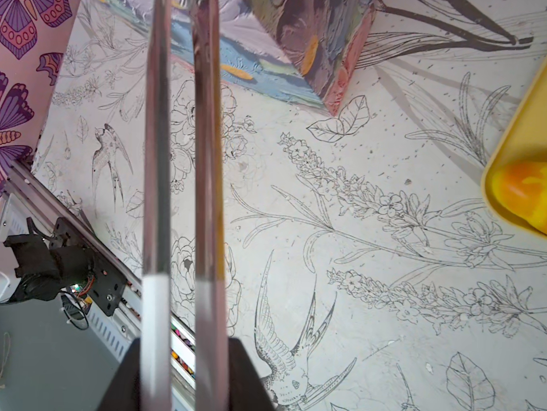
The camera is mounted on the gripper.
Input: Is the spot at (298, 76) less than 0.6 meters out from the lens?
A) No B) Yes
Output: B)
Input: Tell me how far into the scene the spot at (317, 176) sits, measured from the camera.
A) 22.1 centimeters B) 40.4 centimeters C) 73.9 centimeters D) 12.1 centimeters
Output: B)
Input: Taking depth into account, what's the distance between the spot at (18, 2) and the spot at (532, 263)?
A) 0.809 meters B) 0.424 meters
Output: A)
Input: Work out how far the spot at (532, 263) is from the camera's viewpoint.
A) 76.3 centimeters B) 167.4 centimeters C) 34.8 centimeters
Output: C)
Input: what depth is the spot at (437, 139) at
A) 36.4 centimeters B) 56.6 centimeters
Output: A)
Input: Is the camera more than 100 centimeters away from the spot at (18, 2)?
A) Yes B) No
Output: B)
